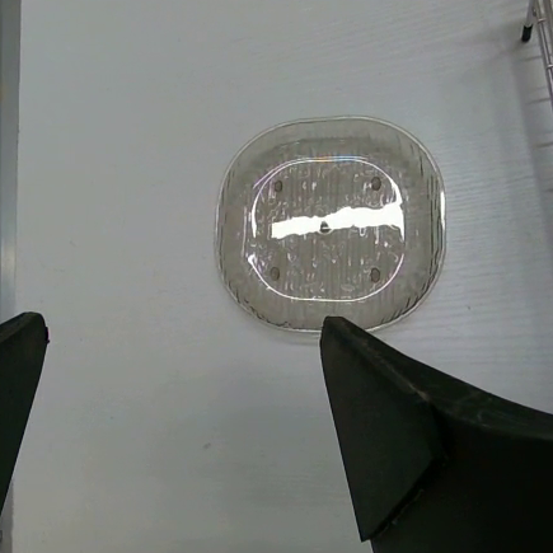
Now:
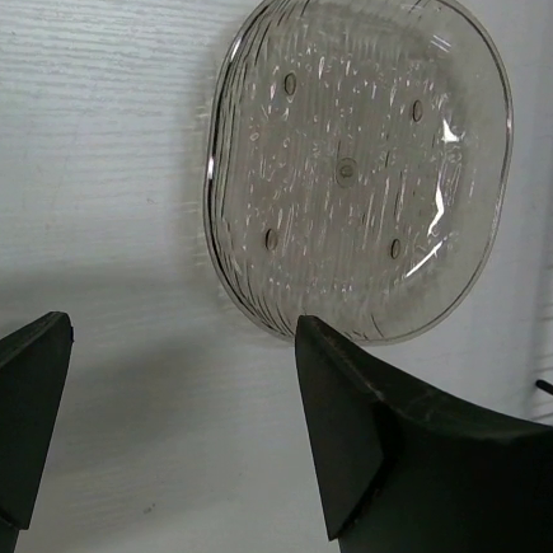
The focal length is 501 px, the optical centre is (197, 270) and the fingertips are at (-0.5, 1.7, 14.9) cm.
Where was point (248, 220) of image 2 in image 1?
[259, 263]
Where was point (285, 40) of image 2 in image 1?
[273, 164]
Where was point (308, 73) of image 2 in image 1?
[290, 178]
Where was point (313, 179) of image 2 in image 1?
[301, 235]
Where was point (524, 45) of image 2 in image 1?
[474, 121]
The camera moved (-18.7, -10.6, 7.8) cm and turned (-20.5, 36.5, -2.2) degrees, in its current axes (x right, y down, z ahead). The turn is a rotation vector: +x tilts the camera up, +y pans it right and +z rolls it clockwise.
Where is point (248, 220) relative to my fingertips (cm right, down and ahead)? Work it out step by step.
Match in image 1: (259, 263)
Lens distortion: small
Without the rotation = (259, 263) rotated by (20.5, -36.5, 2.2) degrees = (-95, 48)
Shift in x = -95 − 248 = -343 px
Pixels from centre = -95 − 197 = -292 px
Depth = (focal length × move right − pixels from centre × move ahead) ÷ shift = (501 × (-18.7) − (-292) × 7.8) ÷ (-343) = (-9368.7 − (-2277.6)) ÷ (-343) = -7091.1 ÷ (-343) = 20.7 cm
Right of the camera = (x − centre x) × depth ÷ focal length = (248 − 197) × 20.7 ÷ 501 = 2.1 cm
Down from the camera = (y − centre y) × depth ÷ focal length = (220 − 270) × 20.7 ÷ 501 = -2.1 cm
Offset = (right, down, depth) − fingertips = (2.1, -2.1, 20.7) − (-0.5, 1.7, 14.9) = (2.6, -3.8, 5.8) cm
Would the fingertips close on that exact spot? no
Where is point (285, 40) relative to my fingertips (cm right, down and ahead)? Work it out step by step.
Match in image 1: (273, 164)
Lens distortion: small
Without the rotation = (273, 164) rotated by (20.5, -36.5, 2.2) degrees = (-79, -88)
Shift in x = -79 − 285 = -364 px
Pixels from centre = -79 − 197 = -276 px
Depth = (focal length × move right − pixels from centre × move ahead) ÷ shift = (501 × (-18.7) − (-276) × 7.8) ÷ (-364) = (-9368.7 − (-2152.8)) ÷ (-364) = -7215.9 ÷ (-364) = 19.8 cm
Right of the camera = (x − centre x) × depth ÷ focal length = (285 − 197) × 19.8 ÷ 501 = 3.5 cm
Down from the camera = (y − centre y) × depth ÷ focal length = (40 − 270) × 19.8 ÷ 501 = -9.1 cm
Offset = (right, down, depth) − fingertips = (3.5, -9.1, 19.8) − (-0.5, 1.7, 14.9) = (4.0, -10.8, 4.9) cm
Would the fingertips close on that exact spot? no
